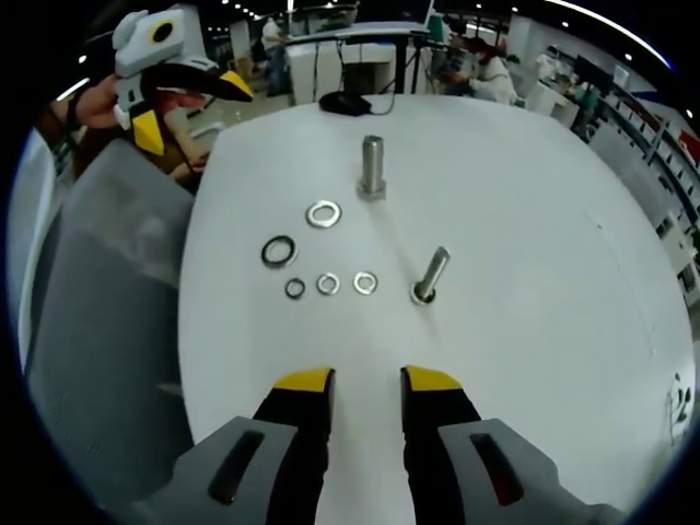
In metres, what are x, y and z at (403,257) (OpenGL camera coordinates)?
(0.039, 0.008, -0.200)

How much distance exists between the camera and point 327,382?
0.292 ft

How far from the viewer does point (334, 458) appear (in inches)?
4.62

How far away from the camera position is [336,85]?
1.528m

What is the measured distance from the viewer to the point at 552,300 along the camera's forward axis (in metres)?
0.171

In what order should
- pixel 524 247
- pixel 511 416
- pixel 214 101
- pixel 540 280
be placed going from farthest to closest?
pixel 214 101, pixel 524 247, pixel 540 280, pixel 511 416

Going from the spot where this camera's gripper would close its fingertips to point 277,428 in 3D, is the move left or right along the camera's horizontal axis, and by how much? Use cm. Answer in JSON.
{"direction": "left", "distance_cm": 3.0}

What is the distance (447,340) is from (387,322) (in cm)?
4.9

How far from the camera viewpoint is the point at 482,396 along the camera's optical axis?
0.444ft

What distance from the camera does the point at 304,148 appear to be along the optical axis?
11.87 inches

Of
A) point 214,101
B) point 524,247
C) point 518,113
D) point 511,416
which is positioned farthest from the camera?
point 214,101

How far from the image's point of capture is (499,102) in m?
1.327

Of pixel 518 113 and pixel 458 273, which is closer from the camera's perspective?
pixel 458 273

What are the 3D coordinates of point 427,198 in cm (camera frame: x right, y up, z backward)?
(7.5, 7.5, -23.9)

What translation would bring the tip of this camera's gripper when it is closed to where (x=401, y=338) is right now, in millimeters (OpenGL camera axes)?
(28, 9, -38)

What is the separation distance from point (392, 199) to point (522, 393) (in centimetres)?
22.5

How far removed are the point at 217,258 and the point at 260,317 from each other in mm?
87

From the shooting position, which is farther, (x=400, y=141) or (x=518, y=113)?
(x=518, y=113)

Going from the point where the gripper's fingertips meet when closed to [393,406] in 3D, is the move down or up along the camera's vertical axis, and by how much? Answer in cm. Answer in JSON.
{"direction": "down", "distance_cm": 3.4}

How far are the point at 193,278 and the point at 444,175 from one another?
1.026 feet

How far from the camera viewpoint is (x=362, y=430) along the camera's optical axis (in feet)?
0.423

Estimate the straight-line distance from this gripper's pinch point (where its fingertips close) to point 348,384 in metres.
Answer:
0.031

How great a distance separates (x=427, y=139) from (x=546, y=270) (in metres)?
0.256

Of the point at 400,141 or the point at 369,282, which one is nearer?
the point at 369,282

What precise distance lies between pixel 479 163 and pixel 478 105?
14.18 inches

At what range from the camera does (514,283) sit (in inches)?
7.20

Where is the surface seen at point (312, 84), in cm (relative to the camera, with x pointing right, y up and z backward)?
(-41.0, 161.2, -155.5)
